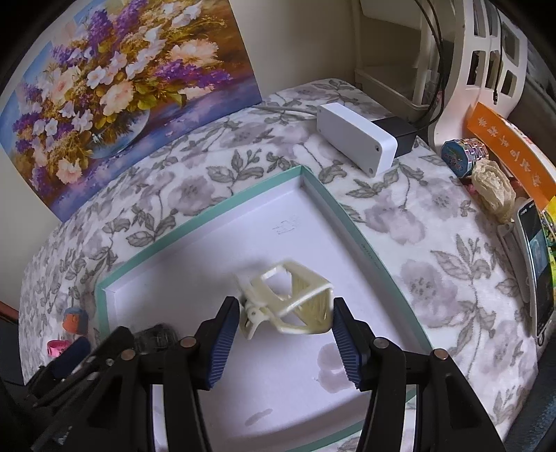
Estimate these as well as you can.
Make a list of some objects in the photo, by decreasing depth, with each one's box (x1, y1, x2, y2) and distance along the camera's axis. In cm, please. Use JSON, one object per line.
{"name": "black plastic object", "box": [373, 116, 418, 158], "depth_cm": 20.2}
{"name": "white power adapter", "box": [316, 103, 398, 177], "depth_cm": 19.5}
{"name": "black plastic object", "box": [134, 323, 178, 354], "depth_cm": 16.1}
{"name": "white shallow box", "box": [96, 167, 431, 452], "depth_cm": 14.8}

